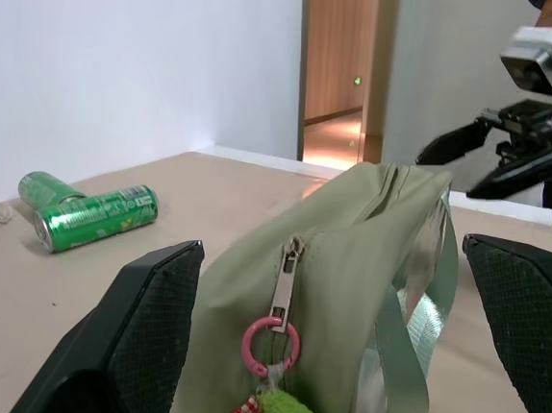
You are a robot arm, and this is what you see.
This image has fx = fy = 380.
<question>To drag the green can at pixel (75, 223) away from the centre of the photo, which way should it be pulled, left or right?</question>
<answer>Left</answer>
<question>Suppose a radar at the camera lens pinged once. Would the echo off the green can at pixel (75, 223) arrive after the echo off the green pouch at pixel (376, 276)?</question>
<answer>Yes</answer>
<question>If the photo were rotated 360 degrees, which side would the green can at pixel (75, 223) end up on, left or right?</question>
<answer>Left</answer>
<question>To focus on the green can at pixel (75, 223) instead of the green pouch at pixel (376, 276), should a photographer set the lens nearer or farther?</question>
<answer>Farther</answer>
